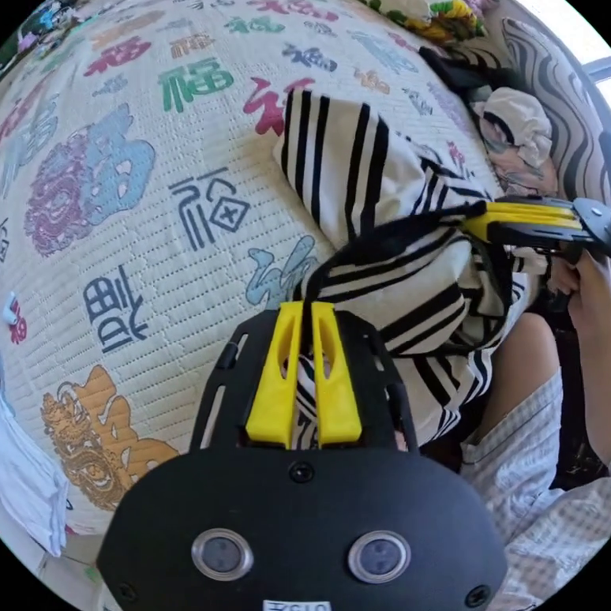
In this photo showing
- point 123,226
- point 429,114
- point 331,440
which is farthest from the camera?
point 429,114

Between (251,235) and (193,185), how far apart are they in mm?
85

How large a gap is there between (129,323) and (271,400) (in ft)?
0.622

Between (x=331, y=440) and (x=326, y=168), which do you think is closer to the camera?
(x=331, y=440)

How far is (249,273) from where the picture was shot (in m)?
0.204

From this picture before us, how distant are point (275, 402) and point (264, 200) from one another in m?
0.197

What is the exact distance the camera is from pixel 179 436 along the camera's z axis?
7.26 inches

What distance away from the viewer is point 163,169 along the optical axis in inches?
7.11

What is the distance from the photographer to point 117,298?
0.171m

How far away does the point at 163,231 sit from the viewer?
0.602 ft

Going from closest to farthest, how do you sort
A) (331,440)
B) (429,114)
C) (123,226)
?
(331,440) → (123,226) → (429,114)

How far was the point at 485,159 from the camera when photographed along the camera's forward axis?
13.01 inches

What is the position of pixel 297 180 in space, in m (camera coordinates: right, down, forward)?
(-0.009, -0.125, 0.200)

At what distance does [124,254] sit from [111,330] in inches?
3.00

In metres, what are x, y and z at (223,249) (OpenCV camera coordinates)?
(-0.078, -0.052, 0.198)

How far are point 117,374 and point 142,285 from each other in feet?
0.315

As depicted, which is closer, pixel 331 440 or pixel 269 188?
pixel 331 440

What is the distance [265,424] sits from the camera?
0.211 ft

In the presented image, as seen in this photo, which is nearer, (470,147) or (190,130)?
(190,130)

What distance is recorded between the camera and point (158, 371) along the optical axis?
182 mm

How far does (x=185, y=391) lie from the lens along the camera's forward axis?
0.188 m

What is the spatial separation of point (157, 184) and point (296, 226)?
0.157m

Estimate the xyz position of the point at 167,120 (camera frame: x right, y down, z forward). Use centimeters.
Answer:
(-16.8, -22.1, 17.8)
